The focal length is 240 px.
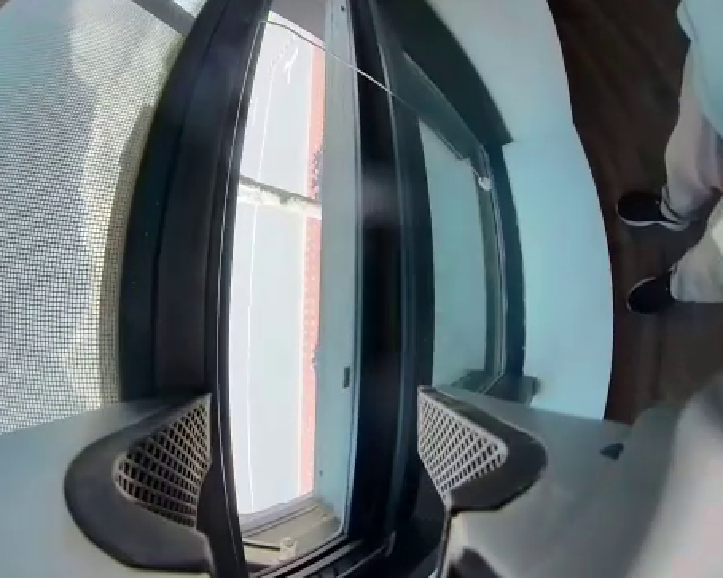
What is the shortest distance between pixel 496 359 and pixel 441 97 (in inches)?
35.56

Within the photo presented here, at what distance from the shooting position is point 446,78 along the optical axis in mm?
551

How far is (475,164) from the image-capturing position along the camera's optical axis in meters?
0.916

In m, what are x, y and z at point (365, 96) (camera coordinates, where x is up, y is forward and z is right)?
(0.173, 0.181, 0.010)

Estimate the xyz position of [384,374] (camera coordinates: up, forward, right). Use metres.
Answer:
(-0.063, 0.174, 0.018)

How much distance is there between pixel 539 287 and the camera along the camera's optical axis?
0.794 metres

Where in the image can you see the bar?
[180,185]

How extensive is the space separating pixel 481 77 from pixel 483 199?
1.498ft

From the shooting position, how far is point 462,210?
785 mm

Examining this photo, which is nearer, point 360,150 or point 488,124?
point 360,150

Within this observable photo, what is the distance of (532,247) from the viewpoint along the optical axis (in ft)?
2.664

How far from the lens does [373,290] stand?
177 millimetres

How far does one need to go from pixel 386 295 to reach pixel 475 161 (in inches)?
40.15

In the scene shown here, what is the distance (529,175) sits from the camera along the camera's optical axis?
81.0 centimetres

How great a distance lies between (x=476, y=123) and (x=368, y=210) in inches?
34.22

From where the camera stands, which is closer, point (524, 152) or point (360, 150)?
point (360, 150)

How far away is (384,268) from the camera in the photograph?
0.589 feet
